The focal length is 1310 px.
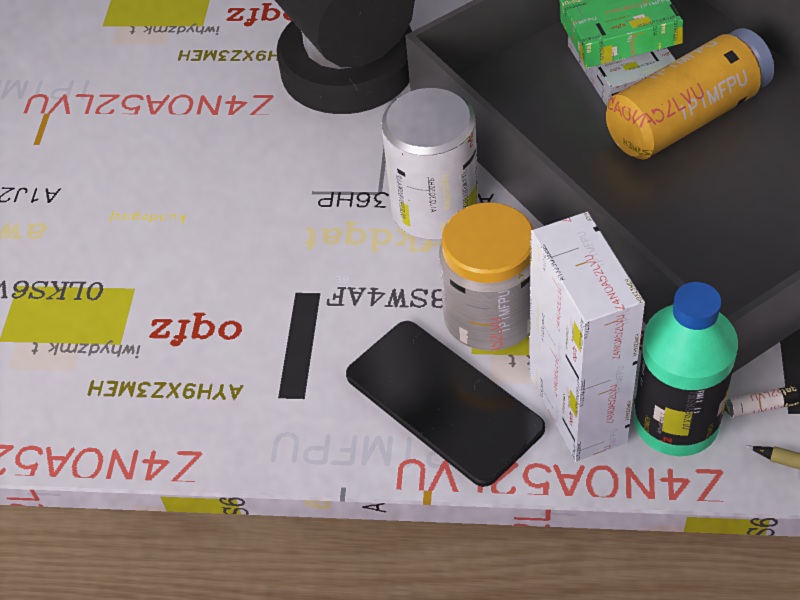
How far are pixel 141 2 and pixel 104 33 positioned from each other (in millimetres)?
54

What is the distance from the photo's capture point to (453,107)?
1.039m

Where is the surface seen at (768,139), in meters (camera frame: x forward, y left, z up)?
(1.139, -0.319, 0.139)

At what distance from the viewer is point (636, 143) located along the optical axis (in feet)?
3.642

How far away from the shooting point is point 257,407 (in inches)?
39.81

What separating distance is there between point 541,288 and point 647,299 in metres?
0.147

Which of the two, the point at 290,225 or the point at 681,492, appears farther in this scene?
the point at 290,225

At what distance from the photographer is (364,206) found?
3.706 ft

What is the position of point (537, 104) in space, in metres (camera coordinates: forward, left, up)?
(1.186, -0.124, 0.176)

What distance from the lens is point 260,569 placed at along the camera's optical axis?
177.0cm

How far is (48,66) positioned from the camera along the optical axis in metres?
1.269

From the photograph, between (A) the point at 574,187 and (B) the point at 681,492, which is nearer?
(B) the point at 681,492

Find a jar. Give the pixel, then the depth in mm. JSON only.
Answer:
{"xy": [486, 276], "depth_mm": 952}

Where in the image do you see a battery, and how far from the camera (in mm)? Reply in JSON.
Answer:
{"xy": [762, 401], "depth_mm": 966}

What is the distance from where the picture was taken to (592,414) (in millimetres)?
917

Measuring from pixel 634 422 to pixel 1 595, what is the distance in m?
1.112

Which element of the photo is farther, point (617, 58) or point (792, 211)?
point (617, 58)

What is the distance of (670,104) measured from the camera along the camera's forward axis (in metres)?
1.097

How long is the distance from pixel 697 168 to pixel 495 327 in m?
0.259
